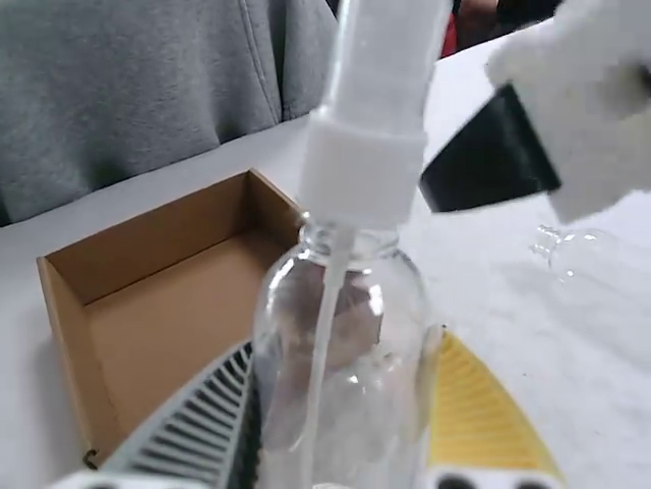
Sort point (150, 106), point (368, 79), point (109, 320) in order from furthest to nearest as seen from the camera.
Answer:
point (150, 106) > point (109, 320) > point (368, 79)

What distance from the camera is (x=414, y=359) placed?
0.10 m

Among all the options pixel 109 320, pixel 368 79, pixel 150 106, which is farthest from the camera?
pixel 150 106

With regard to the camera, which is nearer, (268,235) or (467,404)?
(467,404)

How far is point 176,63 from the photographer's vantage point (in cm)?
45.7

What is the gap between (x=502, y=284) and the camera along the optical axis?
0.31 meters

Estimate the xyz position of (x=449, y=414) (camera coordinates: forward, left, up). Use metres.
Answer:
(0.091, -0.024, -0.033)

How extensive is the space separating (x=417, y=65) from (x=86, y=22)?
420mm

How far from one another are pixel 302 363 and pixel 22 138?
1.461 ft

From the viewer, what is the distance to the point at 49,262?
32.0cm

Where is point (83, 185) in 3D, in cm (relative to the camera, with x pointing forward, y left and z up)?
(48.6, 25.5, 6.4)

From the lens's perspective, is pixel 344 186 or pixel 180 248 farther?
pixel 180 248

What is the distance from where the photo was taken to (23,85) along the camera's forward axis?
1.307 ft

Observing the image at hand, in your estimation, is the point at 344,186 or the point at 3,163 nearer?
the point at 344,186

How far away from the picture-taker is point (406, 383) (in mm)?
99

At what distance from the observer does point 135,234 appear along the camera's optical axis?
34.3 cm

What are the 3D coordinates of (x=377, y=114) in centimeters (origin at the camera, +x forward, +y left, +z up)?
(7.9, -0.9, 2.3)

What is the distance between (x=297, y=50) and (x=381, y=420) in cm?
49.1

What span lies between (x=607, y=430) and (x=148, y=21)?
0.47 m

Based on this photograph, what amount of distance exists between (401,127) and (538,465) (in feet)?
0.20

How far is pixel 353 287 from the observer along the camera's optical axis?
94 millimetres

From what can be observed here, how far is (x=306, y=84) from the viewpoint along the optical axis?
0.55 m
